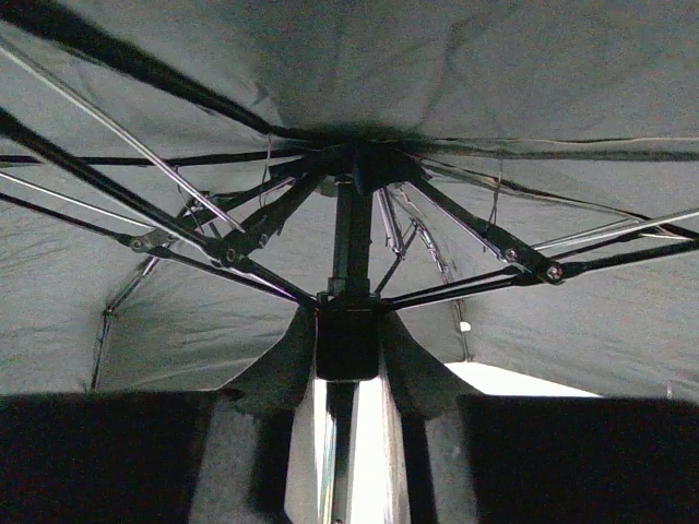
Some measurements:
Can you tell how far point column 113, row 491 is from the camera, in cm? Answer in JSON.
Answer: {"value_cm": 3.8}
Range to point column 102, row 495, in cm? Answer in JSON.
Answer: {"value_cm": 3.8}
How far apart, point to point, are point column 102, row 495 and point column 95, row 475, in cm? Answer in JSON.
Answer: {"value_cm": 0.2}
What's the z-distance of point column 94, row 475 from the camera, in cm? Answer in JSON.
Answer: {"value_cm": 3.8}
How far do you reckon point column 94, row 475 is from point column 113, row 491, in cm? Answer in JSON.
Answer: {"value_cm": 0.2}
